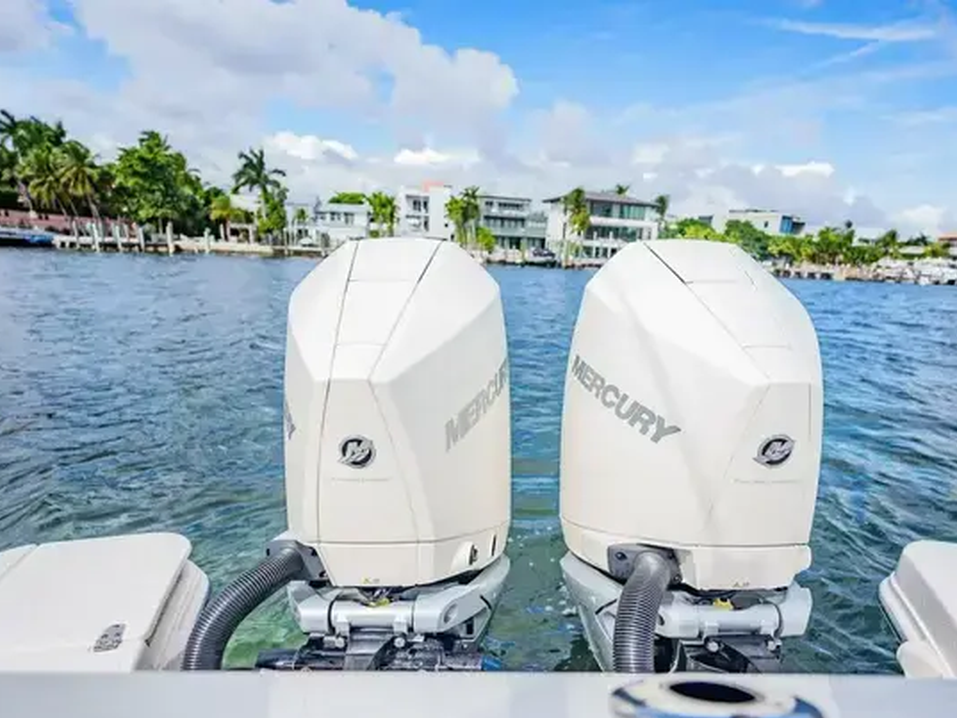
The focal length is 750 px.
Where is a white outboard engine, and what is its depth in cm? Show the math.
Location: (688, 458)
Opposite edges: (688, 669), (692, 241)
Size in pixels = sqrt((692 - 688)^2 + (669 - 241)^2) = 428 px
Actual size ≈ 108.5 cm
Distance from the camera = focal length * actual size / size in pixels = 750 * 108.5 / 428 = 190.1 cm
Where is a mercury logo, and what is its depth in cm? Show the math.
Location: (622, 403)
Opposite edges: (572, 366), (669, 435)
Size in pixels = sqrt((669 - 572)^2 + (435 - 366)^2) = 119 px
Actual size ≈ 30.6 cm
Distance from the camera = focal length * actual size / size in pixels = 750 * 30.6 / 119 = 192.9 cm
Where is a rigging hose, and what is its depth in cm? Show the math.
Location: (237, 608)
Opposite edges: (180, 669), (294, 549)
Size in pixels = sqrt((294 - 180)^2 + (669 - 549)^2) = 166 px
Actual size ≈ 40.8 cm
Distance from the camera = focal length * actual size / size in pixels = 750 * 40.8 / 166 = 184.3 cm
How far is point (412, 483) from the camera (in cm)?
189.8
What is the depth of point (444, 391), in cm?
190.7
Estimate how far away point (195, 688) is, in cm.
168.7
